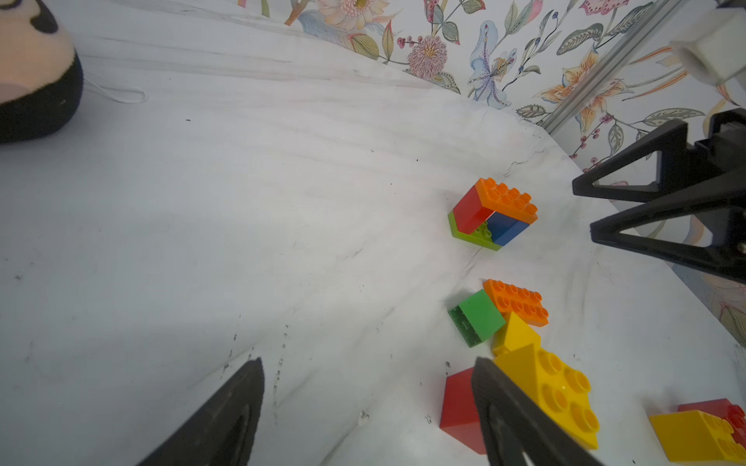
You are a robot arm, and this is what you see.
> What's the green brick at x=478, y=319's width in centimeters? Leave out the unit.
3.8
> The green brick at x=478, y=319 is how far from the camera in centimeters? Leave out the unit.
21.0
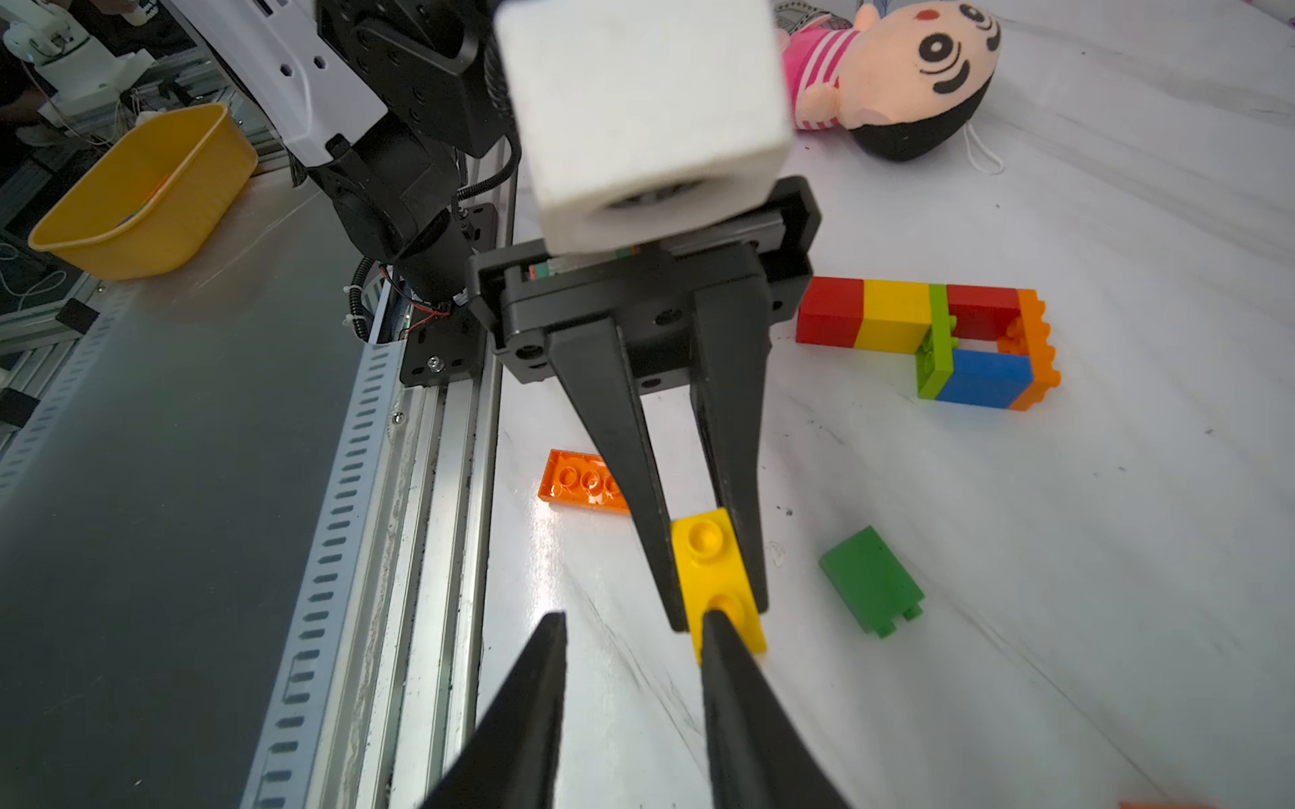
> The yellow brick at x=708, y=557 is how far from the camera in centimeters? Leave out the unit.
10.3
